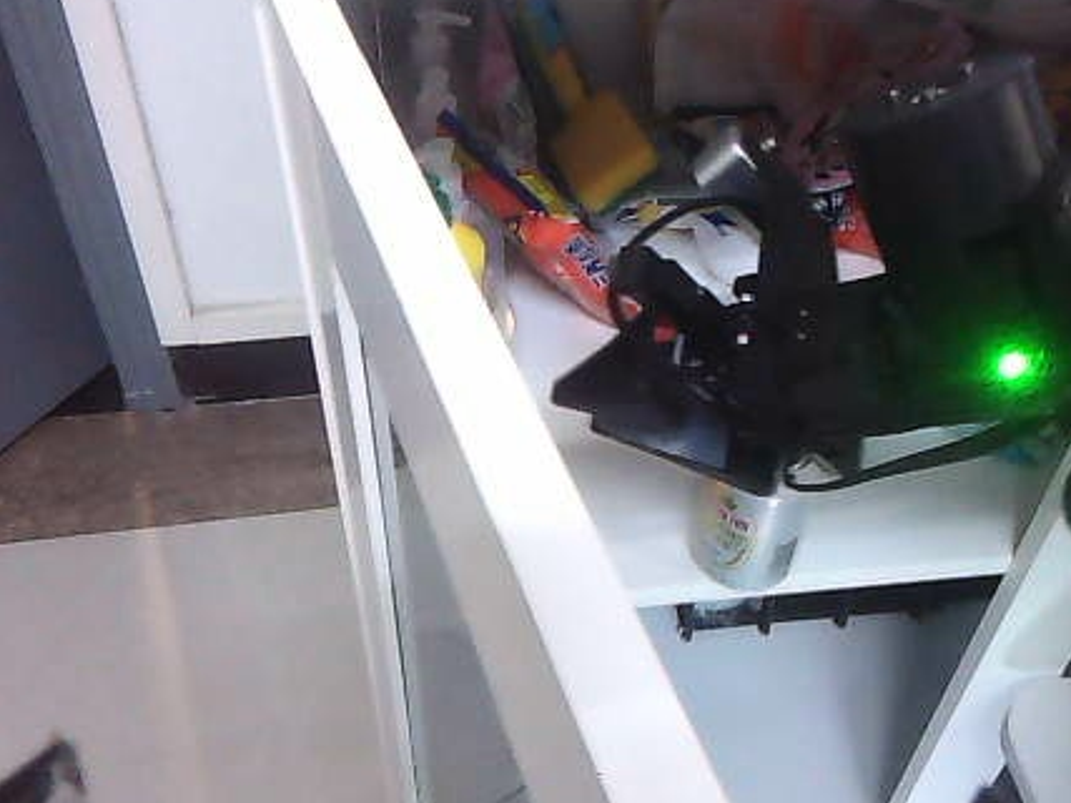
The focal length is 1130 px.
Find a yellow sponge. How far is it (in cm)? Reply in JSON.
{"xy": [605, 154], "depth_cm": 94.3}
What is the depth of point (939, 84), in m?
0.35
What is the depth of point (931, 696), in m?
1.13
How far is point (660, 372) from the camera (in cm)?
43.7
